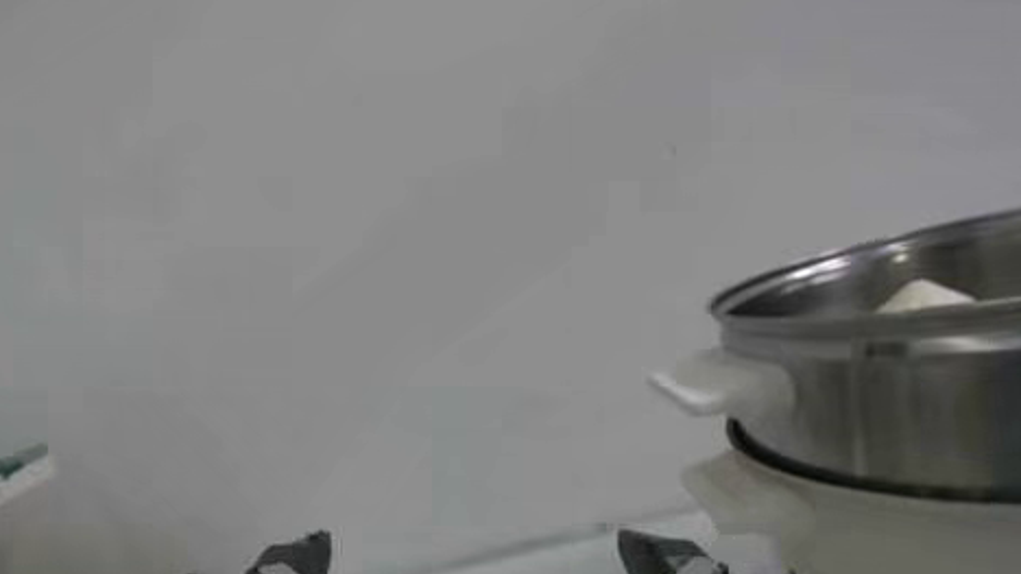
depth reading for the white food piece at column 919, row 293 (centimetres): 41
